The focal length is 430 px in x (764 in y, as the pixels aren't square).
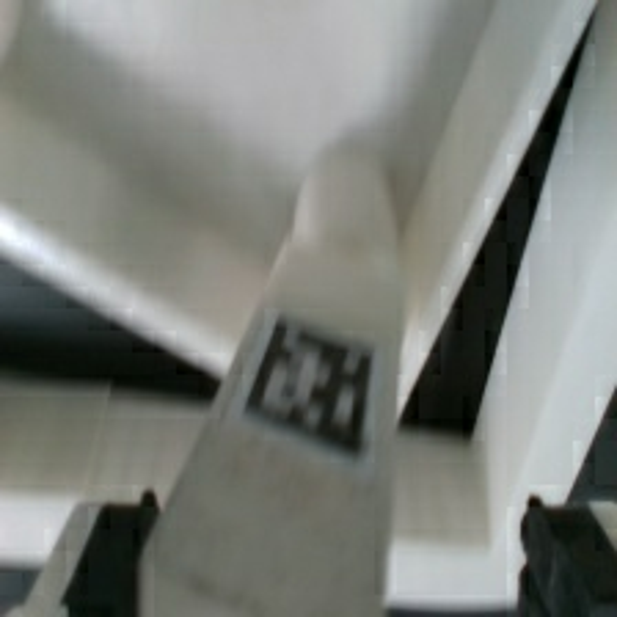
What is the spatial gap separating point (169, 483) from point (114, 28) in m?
0.09

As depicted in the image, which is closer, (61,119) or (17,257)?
(61,119)

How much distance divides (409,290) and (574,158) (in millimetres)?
52

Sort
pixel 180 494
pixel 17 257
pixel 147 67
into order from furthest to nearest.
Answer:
pixel 17 257 > pixel 147 67 > pixel 180 494

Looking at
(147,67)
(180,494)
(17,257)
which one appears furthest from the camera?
(17,257)

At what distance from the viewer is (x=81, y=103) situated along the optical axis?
0.428 ft

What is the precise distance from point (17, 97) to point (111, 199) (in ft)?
0.10

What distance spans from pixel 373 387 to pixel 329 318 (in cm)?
1.6

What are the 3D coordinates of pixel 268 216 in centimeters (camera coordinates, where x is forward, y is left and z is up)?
(14.5, 1.5, 1.6)

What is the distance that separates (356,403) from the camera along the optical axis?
8.0 centimetres

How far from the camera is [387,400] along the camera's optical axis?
8.1 cm

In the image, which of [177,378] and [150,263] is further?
[177,378]

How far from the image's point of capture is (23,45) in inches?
4.89

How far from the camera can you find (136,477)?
6.37 inches

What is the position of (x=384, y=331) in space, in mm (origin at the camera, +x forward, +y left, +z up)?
(94, -15, -3)

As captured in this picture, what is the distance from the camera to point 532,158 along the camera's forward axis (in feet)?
0.46

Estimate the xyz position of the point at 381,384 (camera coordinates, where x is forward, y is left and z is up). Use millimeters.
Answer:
(84, -13, -9)

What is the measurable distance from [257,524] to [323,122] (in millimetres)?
87

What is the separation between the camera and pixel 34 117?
13.0 centimetres

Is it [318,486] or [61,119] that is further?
[61,119]

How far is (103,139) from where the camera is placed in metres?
0.13

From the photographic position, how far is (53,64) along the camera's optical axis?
4.97 inches

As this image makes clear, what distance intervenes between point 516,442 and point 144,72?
138mm
